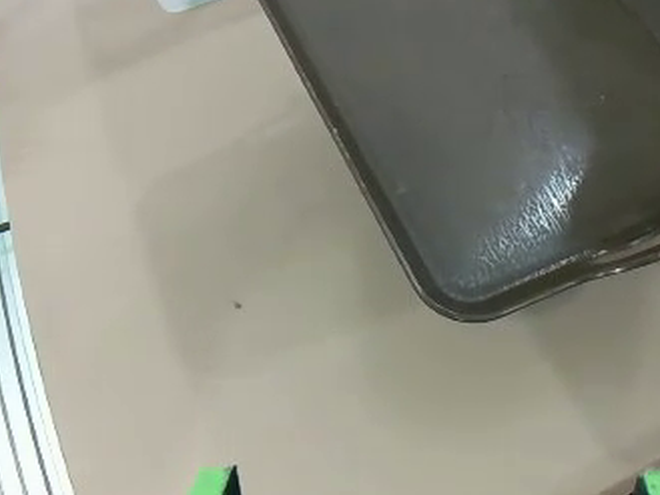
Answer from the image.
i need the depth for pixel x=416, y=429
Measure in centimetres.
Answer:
Pixel x=416, y=429 sits about 53.6 cm away.
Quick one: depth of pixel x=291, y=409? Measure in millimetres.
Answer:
557 mm or so.
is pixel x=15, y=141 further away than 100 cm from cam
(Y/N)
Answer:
N.
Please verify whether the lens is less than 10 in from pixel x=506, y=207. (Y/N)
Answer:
N.
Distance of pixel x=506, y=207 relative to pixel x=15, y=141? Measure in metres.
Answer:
Roughly 0.549 m.
